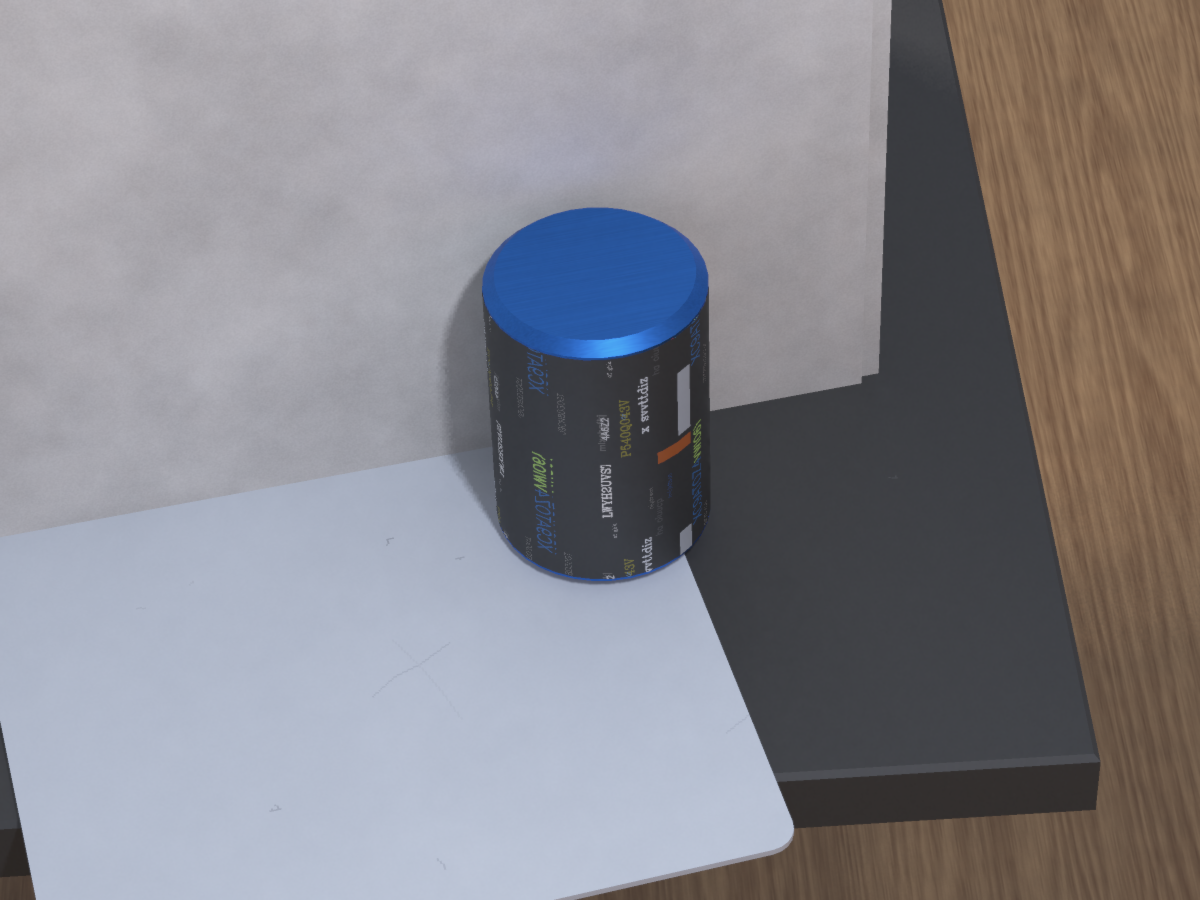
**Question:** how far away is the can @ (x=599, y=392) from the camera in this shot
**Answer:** In this image, the depth of the can @ (x=599, y=392) is roughly 1.17m.

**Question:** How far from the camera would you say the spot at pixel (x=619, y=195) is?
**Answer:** From where the picture was taken, the spot at pixel (x=619, y=195) is about 1.22m away.

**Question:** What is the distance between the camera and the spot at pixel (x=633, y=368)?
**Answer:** The camera is separated from the spot at pixel (x=633, y=368) by 1.16m.

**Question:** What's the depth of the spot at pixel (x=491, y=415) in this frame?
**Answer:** From the lens, the spot at pixel (x=491, y=415) is about 1.21m away.

